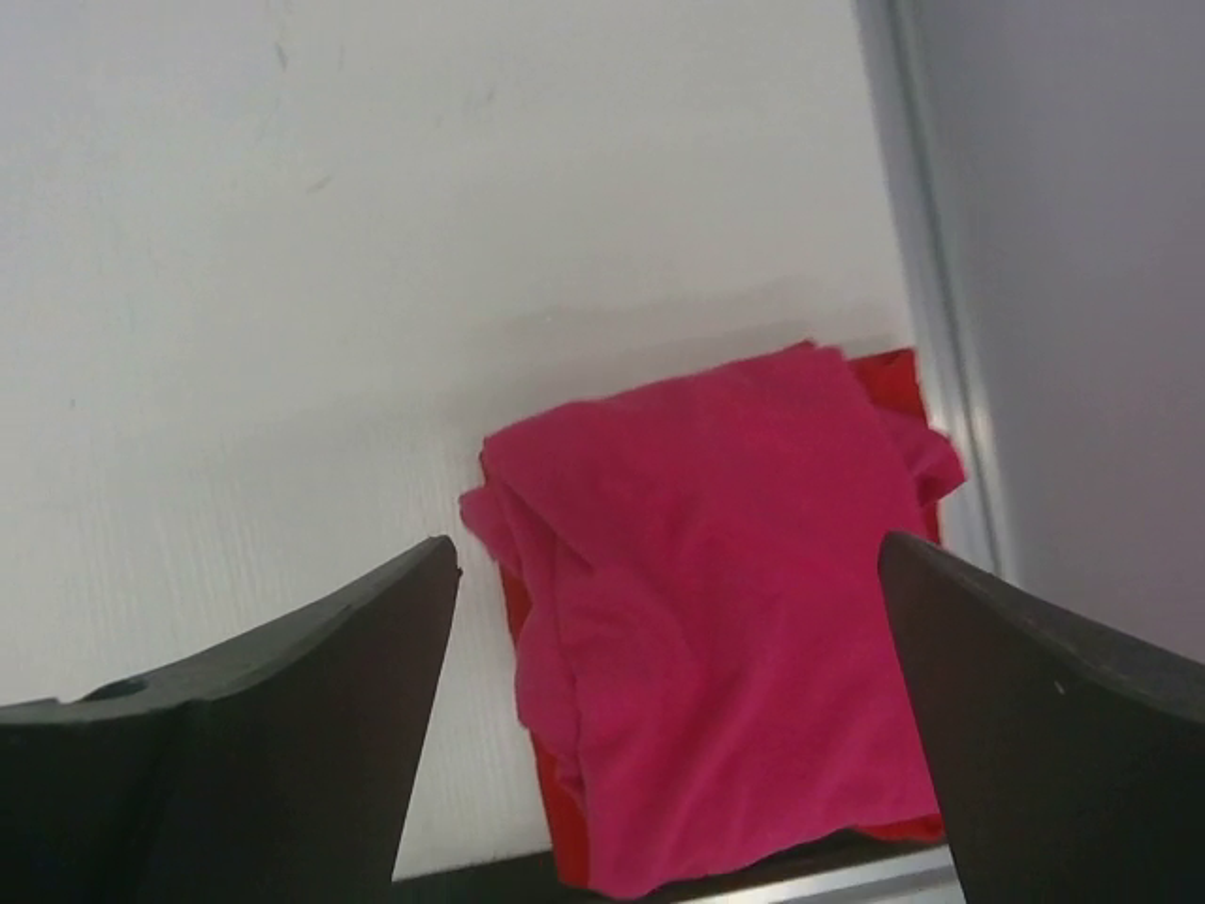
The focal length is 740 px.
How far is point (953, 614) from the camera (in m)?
0.111
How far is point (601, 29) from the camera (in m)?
0.400
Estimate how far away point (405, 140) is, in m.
0.383
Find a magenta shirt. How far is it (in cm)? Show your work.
Pixel: (725, 622)
Edges: (682, 377), (802, 842)
Size in the image = sqrt((802 - 682)^2 + (842 - 377)^2) = 480 px
Physical size: about 21.5 cm
Depth = focal length * physical size / size in the image = 740 * 21.5 / 480 = 33.1 cm
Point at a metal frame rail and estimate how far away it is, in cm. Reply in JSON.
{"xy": [923, 283], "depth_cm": 41.9}
